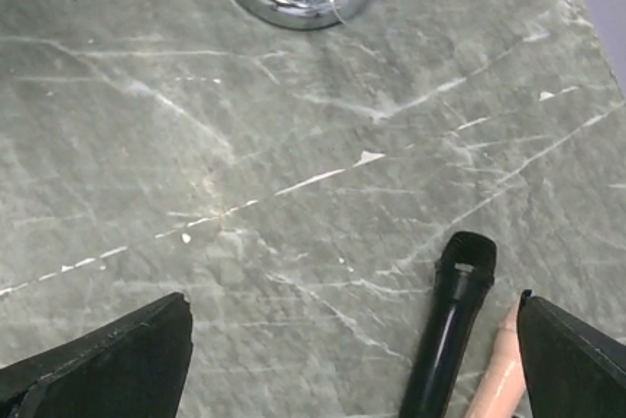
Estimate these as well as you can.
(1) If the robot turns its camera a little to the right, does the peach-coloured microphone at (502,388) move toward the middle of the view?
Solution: yes
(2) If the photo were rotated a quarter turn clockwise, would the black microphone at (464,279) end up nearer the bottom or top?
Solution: bottom
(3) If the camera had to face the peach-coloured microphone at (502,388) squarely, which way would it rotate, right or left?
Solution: right
